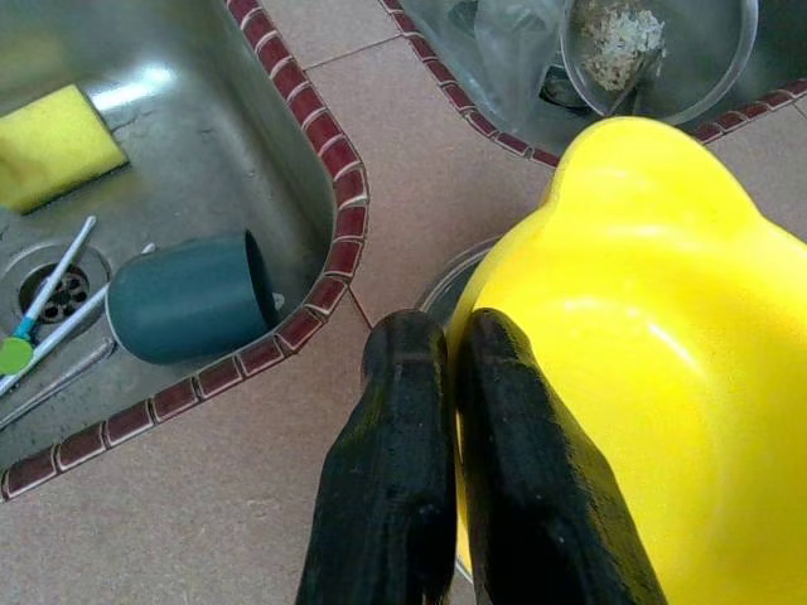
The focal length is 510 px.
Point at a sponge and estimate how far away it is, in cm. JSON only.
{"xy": [57, 144], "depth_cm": 37.8}
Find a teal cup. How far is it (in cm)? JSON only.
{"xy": [185, 301], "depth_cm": 30.2}
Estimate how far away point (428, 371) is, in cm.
7.7
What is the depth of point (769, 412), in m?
0.144
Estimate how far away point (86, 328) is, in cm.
36.7
